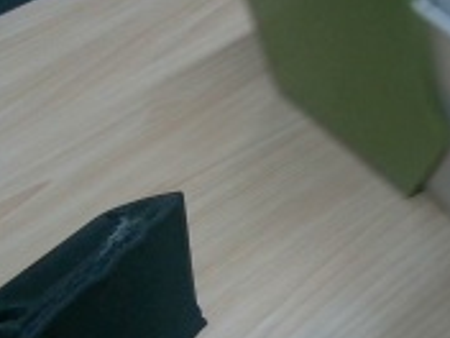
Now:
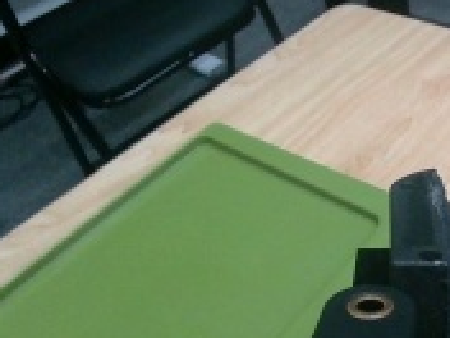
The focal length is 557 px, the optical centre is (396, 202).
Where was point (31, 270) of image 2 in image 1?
out of view
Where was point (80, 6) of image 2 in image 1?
out of view
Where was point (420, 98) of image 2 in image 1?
out of view
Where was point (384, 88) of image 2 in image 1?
out of view
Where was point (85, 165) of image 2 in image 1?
out of view
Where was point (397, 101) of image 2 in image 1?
out of view
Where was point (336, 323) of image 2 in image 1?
on the gripper
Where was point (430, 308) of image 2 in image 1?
on the gripper
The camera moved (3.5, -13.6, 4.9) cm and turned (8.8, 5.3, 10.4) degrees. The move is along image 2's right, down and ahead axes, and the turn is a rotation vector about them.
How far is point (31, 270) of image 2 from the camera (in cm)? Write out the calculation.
Same point in image 1: out of view, so can't triangulate
Depth by eye ~ 21.6 cm
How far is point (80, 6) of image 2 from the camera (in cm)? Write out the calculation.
Same point in image 1: out of view, so can't triangulate
Depth by eye ~ 111.0 cm
